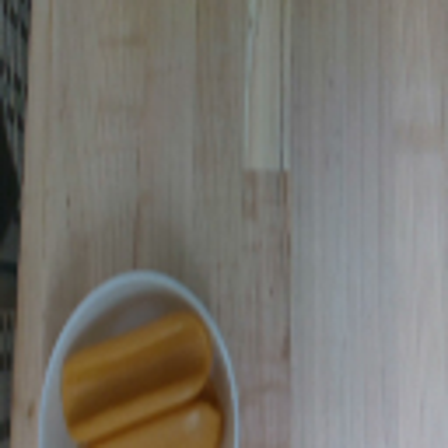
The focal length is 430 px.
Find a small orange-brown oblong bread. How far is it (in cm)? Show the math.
Pixel: (152, 358)
Edges: (64, 406), (209, 345)
Size in the image = sqrt((209 - 64)^2 + (406 - 345)^2) = 157 px
Real size ≈ 9.1 cm
Depth = focal length * real size / size in the image = 430 * 9.1 / 157 = 24.9 cm
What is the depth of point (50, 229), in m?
0.298
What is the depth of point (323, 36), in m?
0.297
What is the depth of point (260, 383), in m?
0.281
